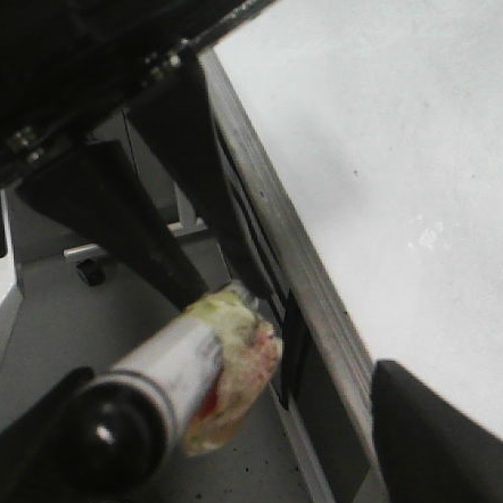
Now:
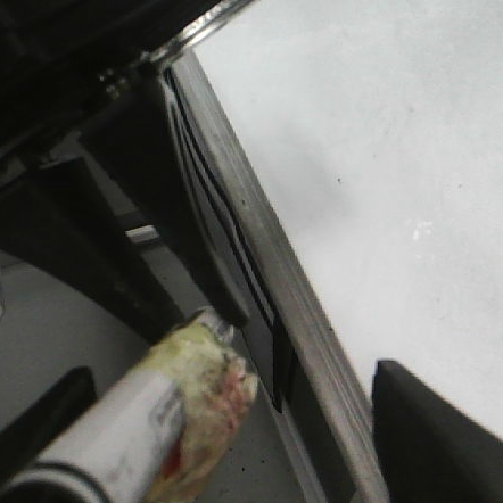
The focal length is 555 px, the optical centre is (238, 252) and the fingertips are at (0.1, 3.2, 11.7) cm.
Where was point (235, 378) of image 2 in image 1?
[265, 335]
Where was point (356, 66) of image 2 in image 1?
[374, 64]
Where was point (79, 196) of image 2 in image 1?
[116, 172]
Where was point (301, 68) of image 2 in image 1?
[320, 67]
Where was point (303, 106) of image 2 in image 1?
[321, 102]
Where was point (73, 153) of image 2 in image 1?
[111, 134]
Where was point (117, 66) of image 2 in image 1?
[161, 50]
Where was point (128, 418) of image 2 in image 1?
[179, 349]
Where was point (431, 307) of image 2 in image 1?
[444, 291]
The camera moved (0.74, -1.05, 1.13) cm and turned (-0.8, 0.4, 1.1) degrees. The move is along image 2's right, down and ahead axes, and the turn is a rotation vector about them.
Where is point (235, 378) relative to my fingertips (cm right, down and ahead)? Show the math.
Same point in image 1: (265, 335)
Lens distortion: small
With the camera's turn undone = (265, 335) rotated by (0.8, -0.4, -1.1) degrees = (263, 327)
Shift in y = 327 - 378 = -51 px
Pixels from centre = 327 - 252 = 75 px
Depth = (focal length * move down - pixels from centre * move ahead) / shift = (555 * (-1.05) - 75 * 1.13) / (-51) = (-582.75 - 84.75) / (-51) = -667.5 / (-51) = 13.1 cm
Right of the camera = (x - centre x) * depth / focal length = (235 - 238) * 13.1 / 555 = -0.1 cm
Down from the camera = (y - centre y) * depth / focal length = (378 - 252) * 13.1 / 555 = 3.0 cm
From the fingertips = (right, down, depth) - fingertips = (-0.1, 3.0, 13.1) - (0.1, 3.2, 11.7) = (-0.2, -0.2, 1.4) cm
Would the fingertips close on that exact spot? maybe
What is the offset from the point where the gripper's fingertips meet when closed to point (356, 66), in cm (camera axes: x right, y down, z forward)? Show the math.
Same point in image 1: (374, 64)
Lens distortion: small
With the camera's turn undone = (374, 64) rotated by (0.8, -0.4, -1.1) degrees = (367, 53)
Shift in y = 53 - 66 = -13 px
Pixels from centre = 53 - 252 = -199 px
Depth = (focal length * move down - pixels from centre * move ahead) / shift = (555 * (-1.05) - (-199) * 1.13) / (-13) = (-582.75 - (-224.87)) / (-13) = -357.88 / (-13) = 27.5 cm
Right of the camera = (x - centre x) * depth / focal length = (356 - 238) * 27.5 / 555 = 5.8 cm
Down from the camera = (y - centre y) * depth / focal length = (66 - 252) * 27.5 / 555 = -9.2 cm
From the fingertips = (right, down, depth) - fingertips = (5.8, -9.2, 27.5) - (0.1, 3.2, 11.7) = (5.7, -12.4, 15.8) cm
Would the fingertips close on that exact spot? no
